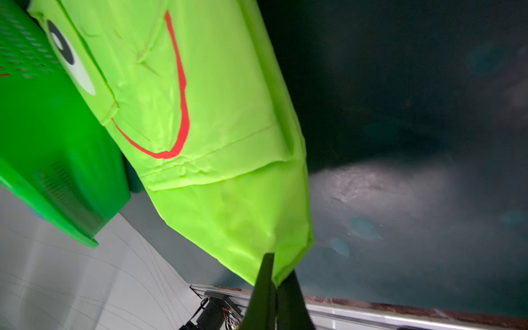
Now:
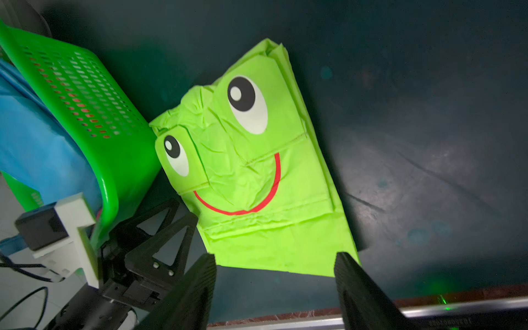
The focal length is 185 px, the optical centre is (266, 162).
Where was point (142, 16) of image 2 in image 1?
out of view
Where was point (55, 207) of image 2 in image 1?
out of view
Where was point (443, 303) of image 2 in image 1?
out of view
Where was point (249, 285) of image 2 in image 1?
hidden
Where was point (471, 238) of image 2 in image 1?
out of view
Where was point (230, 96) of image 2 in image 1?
out of view
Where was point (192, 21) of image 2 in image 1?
out of view
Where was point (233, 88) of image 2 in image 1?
out of view
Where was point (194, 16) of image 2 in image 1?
out of view
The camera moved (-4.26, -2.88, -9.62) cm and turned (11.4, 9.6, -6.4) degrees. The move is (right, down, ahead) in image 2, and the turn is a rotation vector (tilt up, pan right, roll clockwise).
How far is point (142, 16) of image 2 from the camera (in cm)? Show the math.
Match in image 1: out of view, so can't triangulate
Depth ~ 22.0 cm
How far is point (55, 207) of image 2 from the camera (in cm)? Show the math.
Match in image 1: out of view, so can't triangulate
Depth ~ 18.1 cm
